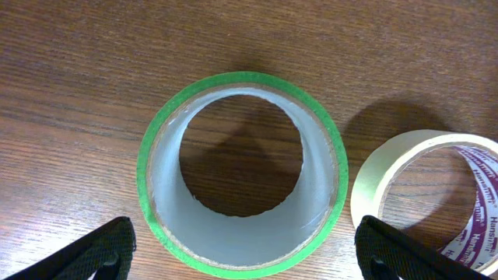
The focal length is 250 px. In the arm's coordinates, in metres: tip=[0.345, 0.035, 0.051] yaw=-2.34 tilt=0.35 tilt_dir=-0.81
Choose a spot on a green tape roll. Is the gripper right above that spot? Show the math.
Green tape roll: pixel (234, 247)
Where the gripper would land: (246, 184)
Offset right in the image ≈ -0.007 m
Offset up in the image ≈ -0.022 m
Image right, in the arm's axes = (cos(yaw), sin(yaw)) = (cos(-2.34), sin(-2.34)) = (-0.696, -0.718)
Image up, in the arm's axes = (-sin(yaw), cos(yaw)) = (0.718, -0.696)
Move = offset right × image right + offset up × image up = -0.007 × (-0.696, -0.718) + (-0.022) × (0.718, -0.696) = (-0.011, 0.020) m
Target = tip + move = (0.345, 0.035) + (-0.011, 0.020) = (0.334, 0.055) m
Distance to move = √((-0.011)² + 0.020²) = 0.023 m
Lined up (within 0.02 m)? 0.023 ≥ 0.02, so no
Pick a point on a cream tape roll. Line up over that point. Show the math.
Cream tape roll: pixel (471, 249)
Where the gripper would land: (246, 184)
Offset right in the image ≈ 0.137 m
Offset up in the image ≈ -0.037 m
Image right, in the arm's axes = (cos(yaw), sin(yaw)) = (cos(-2.34), sin(-2.34)) = (-0.696, -0.718)
Image up, in the arm's axes = (-sin(yaw), cos(yaw)) = (0.718, -0.696)
Move = offset right × image right + offset up × image up = 0.137 × (-0.696, -0.718) + (-0.037) × (0.718, -0.696) = (-0.122, -0.073) m
Target = tip + move = (0.345, 0.035) + (-0.122, -0.073) = (0.223, -0.038) m
Distance to move = √((-0.122)² + (-0.073)²) = 0.142 m
Lined up before the move (within 0.02 m)? 0.142 ≥ 0.02, so no
